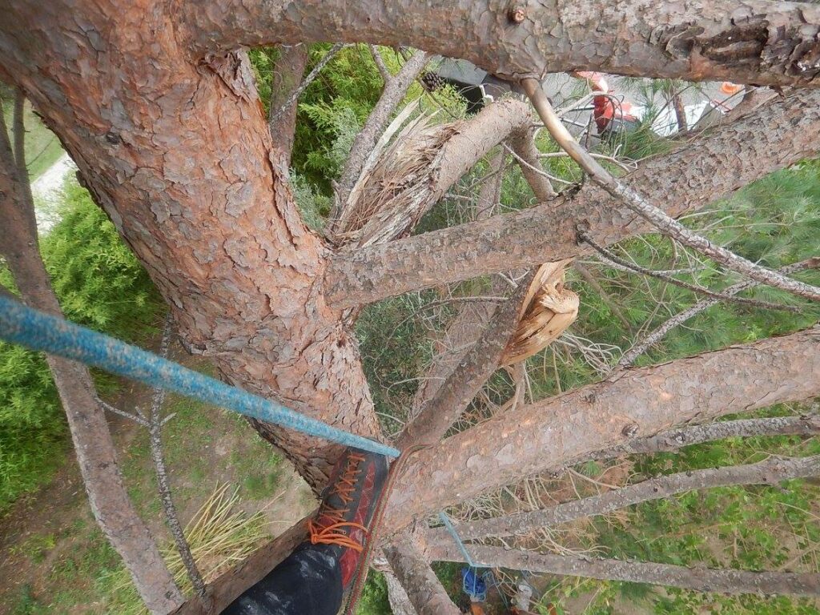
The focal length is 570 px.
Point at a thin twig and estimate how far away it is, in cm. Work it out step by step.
Position in the image: (163, 475)
Edges: (166, 317), (202, 598)
Size in pixels = sqrt((202 - 166)**2 + (598 - 317)**2) = 283 px
Actual size ~ 66.3 cm
Distance from the camera = focal length * actual size / size in pixels = 570 * 66.3 / 283 = 133.5 cm
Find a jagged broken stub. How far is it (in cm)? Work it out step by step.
Position in the image: (543, 313)
Edges: (512, 364), (570, 260)
Size in pixels = sqrt((570 - 512)**2 + (364 - 260)**2) = 119 px
Actual size ~ 26.8 cm
Distance from the camera = focal length * actual size / size in pixels = 570 * 26.8 / 119 = 128.4 cm
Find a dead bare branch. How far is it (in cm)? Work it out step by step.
Position in the image: (681, 283)
Edges: (578, 237), (797, 312)
Size in pixels = sqrt((797 - 578)**2 + (312 - 237)**2) = 231 px
Actual size ~ 41.2 cm
Distance from the camera = focal length * actual size / size in pixels = 570 * 41.2 / 231 = 101.7 cm
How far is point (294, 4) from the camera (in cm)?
71.5
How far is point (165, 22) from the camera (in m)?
0.72
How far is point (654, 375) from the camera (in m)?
1.21
